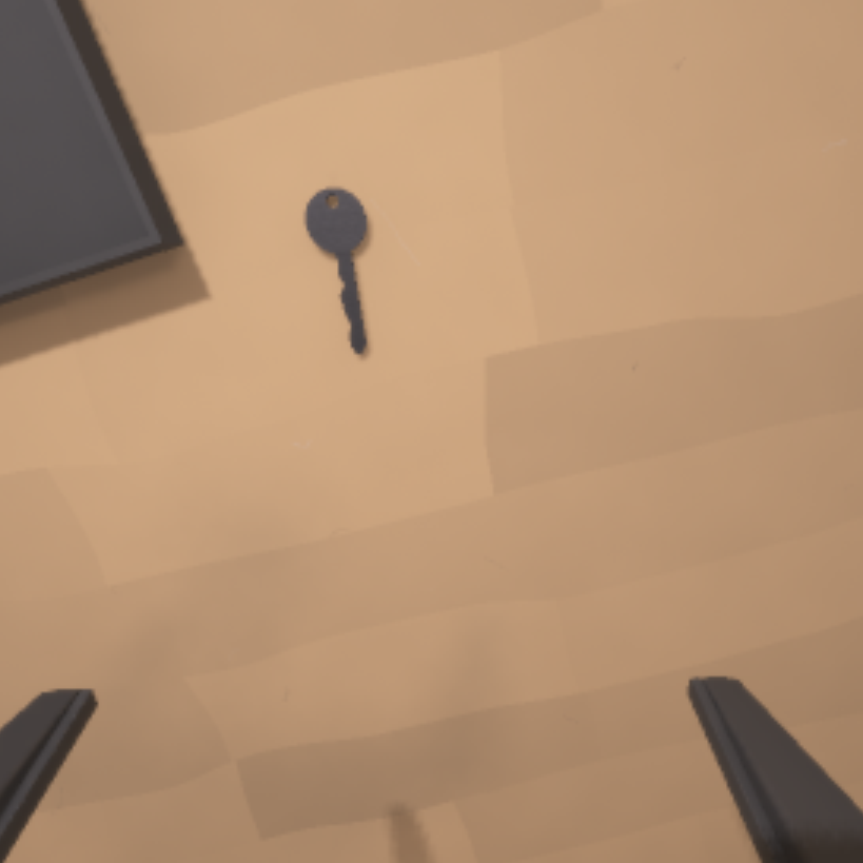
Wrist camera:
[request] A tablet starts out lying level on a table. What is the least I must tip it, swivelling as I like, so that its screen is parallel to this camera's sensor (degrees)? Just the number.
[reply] 14
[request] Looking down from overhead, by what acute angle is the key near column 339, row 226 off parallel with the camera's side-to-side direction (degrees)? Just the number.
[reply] 73
